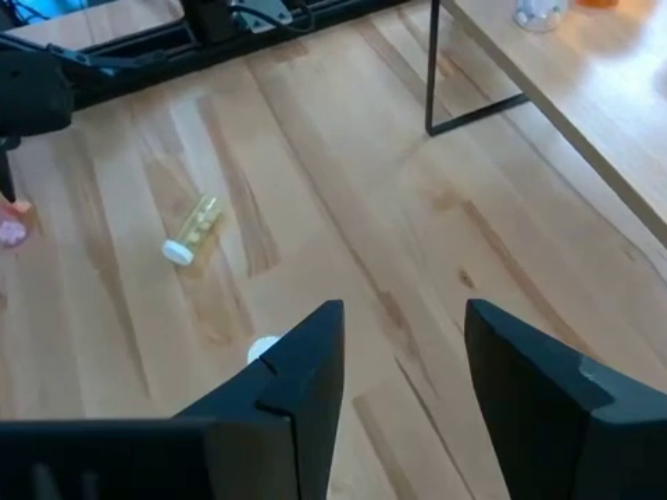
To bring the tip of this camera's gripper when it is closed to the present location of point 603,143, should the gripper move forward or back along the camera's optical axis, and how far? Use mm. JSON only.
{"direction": "forward", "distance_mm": 136}

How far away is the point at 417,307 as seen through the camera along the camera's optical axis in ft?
1.179

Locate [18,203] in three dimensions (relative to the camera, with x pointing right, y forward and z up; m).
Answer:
(-0.288, 0.438, 0.043)

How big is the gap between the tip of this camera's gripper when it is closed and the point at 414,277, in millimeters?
268

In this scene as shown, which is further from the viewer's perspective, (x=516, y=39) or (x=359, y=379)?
(x=359, y=379)

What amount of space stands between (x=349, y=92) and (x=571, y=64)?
0.257 m

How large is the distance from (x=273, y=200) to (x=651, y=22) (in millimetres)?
326

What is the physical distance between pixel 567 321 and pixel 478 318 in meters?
0.294

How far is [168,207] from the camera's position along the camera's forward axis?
433 millimetres

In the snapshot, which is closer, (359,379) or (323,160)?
(359,379)

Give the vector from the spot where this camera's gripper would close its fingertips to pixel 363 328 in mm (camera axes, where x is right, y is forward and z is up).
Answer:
(4, 248, -44)

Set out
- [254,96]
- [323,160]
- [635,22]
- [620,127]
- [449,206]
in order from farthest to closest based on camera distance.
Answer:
1. [254,96]
2. [323,160]
3. [449,206]
4. [635,22]
5. [620,127]

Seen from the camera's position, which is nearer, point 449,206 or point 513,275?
point 513,275

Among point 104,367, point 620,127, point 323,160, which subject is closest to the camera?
point 620,127

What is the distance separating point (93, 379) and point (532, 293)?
34.7 cm

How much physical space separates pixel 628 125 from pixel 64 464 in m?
0.300

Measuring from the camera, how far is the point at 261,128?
18.66 inches

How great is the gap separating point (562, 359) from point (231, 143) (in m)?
0.438

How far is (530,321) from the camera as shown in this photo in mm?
343

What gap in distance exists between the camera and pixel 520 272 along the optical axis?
0.364 m

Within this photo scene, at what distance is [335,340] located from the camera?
0.087 metres

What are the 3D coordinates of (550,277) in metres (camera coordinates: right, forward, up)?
(0.180, 0.359, -0.022)

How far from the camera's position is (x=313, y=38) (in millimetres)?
541

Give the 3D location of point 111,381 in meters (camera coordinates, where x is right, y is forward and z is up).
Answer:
(-0.166, 0.355, -0.099)

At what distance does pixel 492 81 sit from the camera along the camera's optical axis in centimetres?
47.6

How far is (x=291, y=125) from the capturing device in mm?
471

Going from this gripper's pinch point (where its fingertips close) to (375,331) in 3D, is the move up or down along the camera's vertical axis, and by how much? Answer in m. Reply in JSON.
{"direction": "down", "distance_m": 0.046}
